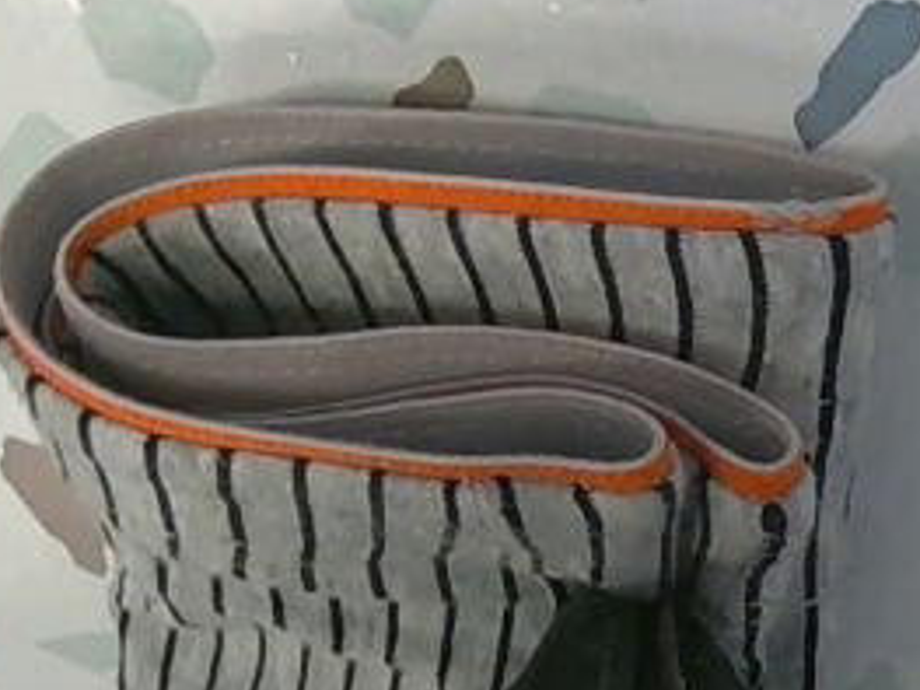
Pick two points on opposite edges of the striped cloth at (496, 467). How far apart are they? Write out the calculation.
Physical size ~ 8.5 cm
Endpoints: (64, 467), (848, 467)
Size in the image = 848 - 64 = 784 px
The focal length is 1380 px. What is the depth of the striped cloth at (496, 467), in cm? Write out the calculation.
Distance = focal length * physical size / size in the image = 1380 * 8.5 / 784 = 15.0 cm
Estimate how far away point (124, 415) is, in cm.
14.1
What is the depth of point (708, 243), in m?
0.126
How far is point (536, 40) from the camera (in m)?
0.135
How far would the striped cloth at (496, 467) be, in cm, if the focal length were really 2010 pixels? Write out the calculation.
Distance = focal length * physical size / size in the image = 2010 * 8.5 / 784 = 21.8 cm
